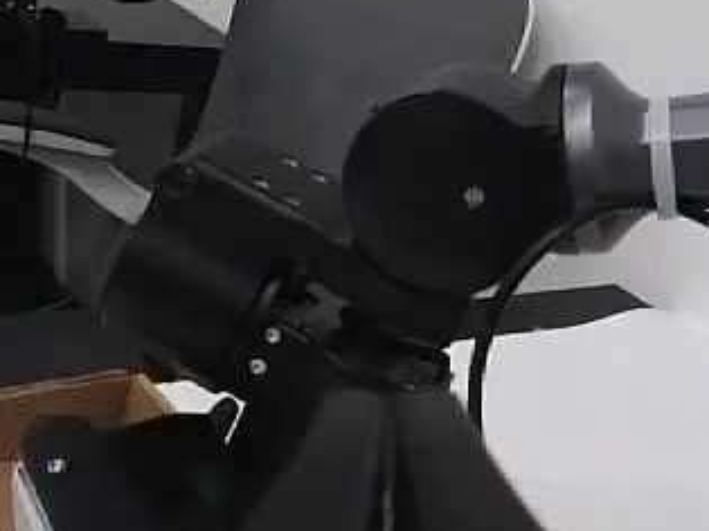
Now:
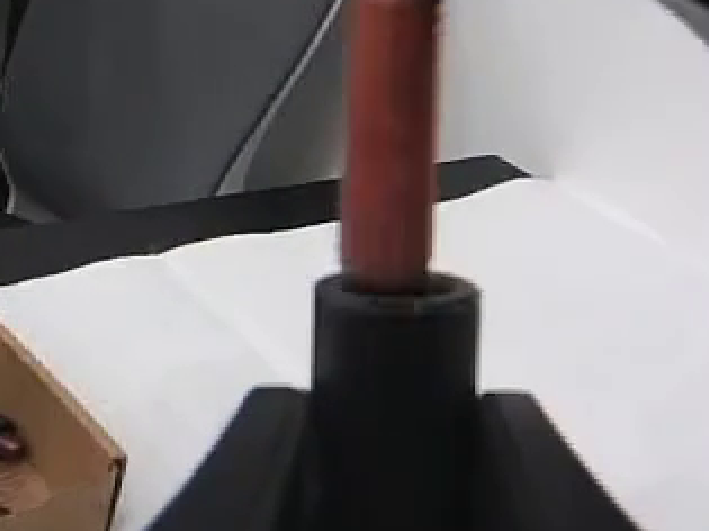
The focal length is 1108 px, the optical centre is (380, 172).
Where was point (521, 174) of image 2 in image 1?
[642, 304]
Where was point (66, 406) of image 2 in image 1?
hidden
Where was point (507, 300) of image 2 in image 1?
[622, 424]
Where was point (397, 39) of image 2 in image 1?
moved
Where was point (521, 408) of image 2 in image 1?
on the gripper
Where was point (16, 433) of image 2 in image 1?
hidden
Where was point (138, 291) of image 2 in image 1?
hidden
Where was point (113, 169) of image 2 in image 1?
hidden
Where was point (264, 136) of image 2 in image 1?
hidden
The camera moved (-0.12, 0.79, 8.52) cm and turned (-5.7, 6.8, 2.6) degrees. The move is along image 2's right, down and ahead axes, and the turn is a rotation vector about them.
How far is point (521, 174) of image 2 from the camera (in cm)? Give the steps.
In image 1: (642, 304)
Lens distortion: small
With the camera's turn undone = (642, 304) rotated by (5.7, -6.8, -2.6) degrees = (508, 183)
Parallax in x = 508 - 521 = -13 px
Pixels from centre = 508 - 380 = 128 px
Depth = (focal length * move right - pixels from centre * move ahead) / parallax = (1108 * (-0.12) - 128 * 8.52) / (-13) = (-132.96 - 1090.56) / (-13) = -1223.52 / (-13) = 94.1 cm
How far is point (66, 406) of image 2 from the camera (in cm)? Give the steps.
In image 1: hidden, so can't triangulate
Depth ≈ 45.4 cm
